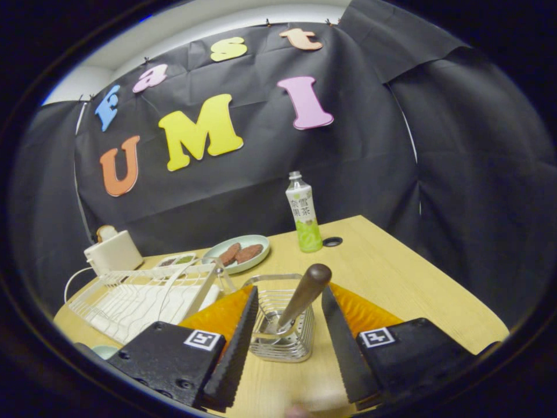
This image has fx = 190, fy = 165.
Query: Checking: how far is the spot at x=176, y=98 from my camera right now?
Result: It's about 61.0cm away.
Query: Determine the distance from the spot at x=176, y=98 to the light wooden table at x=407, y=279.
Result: Roughly 105.3cm in a straight line.
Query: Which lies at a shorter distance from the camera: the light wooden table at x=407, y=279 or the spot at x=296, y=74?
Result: The light wooden table at x=407, y=279 sits closer.
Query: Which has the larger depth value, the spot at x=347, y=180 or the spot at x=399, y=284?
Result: The spot at x=347, y=180 is further.
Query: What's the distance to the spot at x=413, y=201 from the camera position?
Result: 67.4cm, roughly.
